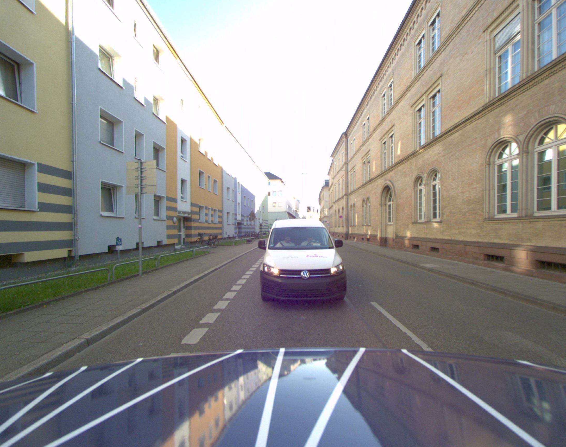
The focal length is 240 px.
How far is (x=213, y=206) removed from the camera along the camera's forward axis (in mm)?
21478

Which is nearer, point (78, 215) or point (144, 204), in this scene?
point (78, 215)

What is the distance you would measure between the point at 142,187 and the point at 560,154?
39.4 ft

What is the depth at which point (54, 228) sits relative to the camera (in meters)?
7.23

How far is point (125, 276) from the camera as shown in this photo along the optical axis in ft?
24.0

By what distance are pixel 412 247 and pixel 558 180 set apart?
7.94m

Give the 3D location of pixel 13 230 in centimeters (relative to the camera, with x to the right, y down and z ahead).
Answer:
(-697, 19, 611)

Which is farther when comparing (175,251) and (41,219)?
(175,251)

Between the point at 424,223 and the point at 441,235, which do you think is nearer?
the point at 441,235

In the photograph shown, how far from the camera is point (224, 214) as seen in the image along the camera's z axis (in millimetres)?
24595

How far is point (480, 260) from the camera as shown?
8.85 metres

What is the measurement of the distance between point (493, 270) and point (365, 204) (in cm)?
1673

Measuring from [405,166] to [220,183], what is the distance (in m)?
16.2

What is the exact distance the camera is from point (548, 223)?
6.53 metres

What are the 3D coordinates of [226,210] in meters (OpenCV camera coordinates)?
(-6.03, -1.35, 25.15)

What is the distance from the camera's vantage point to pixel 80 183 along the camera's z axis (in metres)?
8.15

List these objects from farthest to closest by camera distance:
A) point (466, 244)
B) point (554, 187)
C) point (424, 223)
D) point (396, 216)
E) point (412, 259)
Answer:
point (396, 216)
point (424, 223)
point (412, 259)
point (466, 244)
point (554, 187)

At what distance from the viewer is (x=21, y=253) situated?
6275 mm

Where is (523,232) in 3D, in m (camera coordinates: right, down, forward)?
(7.44, 0.27, 7.33)

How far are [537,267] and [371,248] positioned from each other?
39.3ft

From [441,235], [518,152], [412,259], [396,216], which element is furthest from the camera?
[396,216]

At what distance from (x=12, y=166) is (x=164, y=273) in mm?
4878

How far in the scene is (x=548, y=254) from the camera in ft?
21.4
